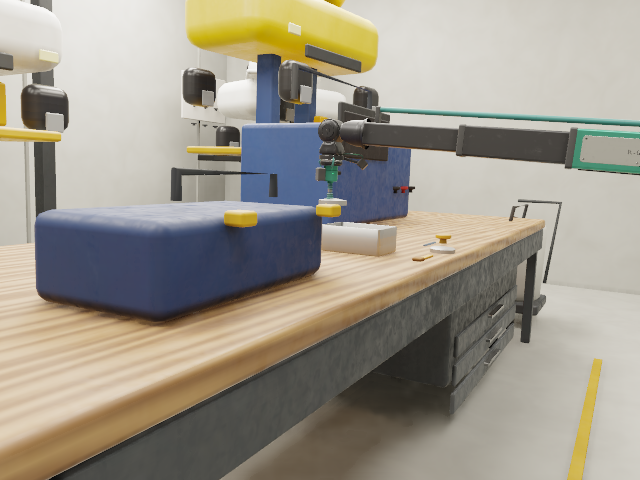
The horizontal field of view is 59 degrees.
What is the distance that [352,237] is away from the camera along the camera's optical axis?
1876 mm

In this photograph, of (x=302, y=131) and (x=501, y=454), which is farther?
(x=302, y=131)

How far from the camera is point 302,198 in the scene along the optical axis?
2.703 m

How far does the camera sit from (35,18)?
353.6 cm

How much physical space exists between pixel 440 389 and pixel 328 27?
2.994m

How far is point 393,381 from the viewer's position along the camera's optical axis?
309.0 cm

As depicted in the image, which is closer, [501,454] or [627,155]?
[627,155]

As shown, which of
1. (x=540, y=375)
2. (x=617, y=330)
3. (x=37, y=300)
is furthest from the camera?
(x=617, y=330)

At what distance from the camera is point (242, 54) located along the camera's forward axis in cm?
455.3

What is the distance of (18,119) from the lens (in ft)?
17.571

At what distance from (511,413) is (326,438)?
37.69 inches

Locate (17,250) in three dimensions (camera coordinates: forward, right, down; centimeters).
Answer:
(170.6, -91.8, 3.2)

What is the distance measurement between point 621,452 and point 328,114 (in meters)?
5.001

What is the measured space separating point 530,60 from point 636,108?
3.830ft

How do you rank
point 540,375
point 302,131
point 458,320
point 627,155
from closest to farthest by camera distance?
point 627,155
point 458,320
point 302,131
point 540,375

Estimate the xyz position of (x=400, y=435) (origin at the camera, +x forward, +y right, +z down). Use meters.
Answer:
(2.453, 0.351, 0.854)

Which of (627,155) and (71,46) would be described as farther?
(71,46)

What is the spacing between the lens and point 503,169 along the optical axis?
625.7cm

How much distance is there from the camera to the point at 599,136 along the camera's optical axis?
1282 millimetres

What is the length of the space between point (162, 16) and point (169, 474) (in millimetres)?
7002

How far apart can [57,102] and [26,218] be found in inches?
76.67

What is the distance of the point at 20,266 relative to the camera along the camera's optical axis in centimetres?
144.9

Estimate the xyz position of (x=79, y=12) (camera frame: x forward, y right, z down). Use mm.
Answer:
(5825, -2494, -2359)
